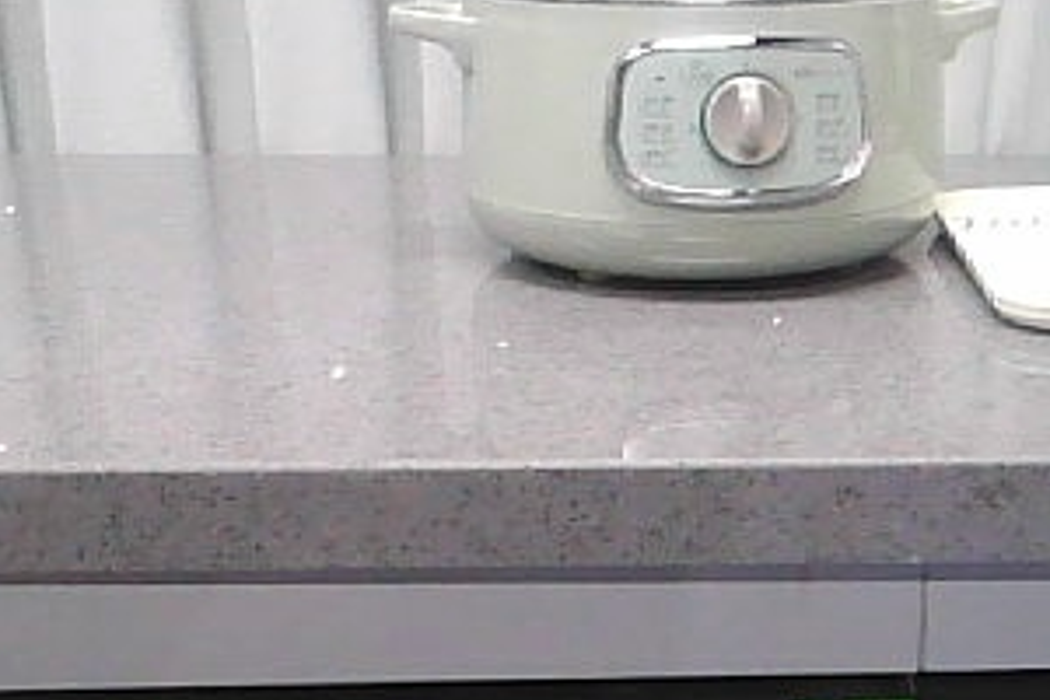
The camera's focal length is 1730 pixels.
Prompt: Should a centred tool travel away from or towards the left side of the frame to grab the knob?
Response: away from

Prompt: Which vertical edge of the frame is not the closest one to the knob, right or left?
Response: left

